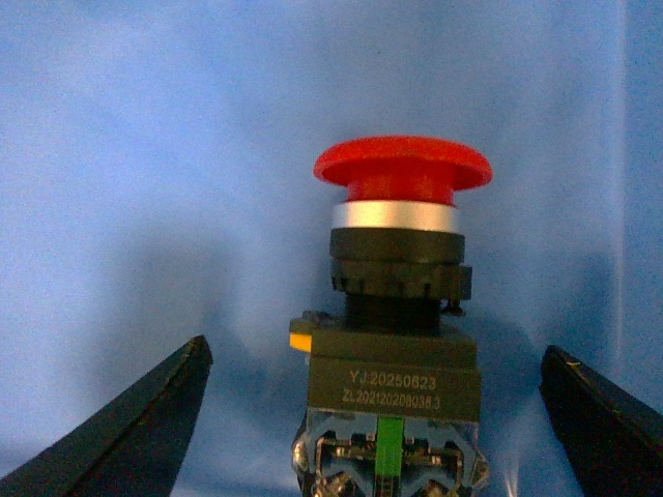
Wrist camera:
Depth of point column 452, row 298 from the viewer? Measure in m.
0.079 m
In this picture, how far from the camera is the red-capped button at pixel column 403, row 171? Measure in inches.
3.1 in
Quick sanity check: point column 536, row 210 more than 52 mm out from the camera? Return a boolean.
True
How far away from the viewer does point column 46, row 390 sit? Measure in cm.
10.8 cm
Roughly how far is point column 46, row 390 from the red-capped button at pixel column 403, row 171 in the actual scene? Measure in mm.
107 mm
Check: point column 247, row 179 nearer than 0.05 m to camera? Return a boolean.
False
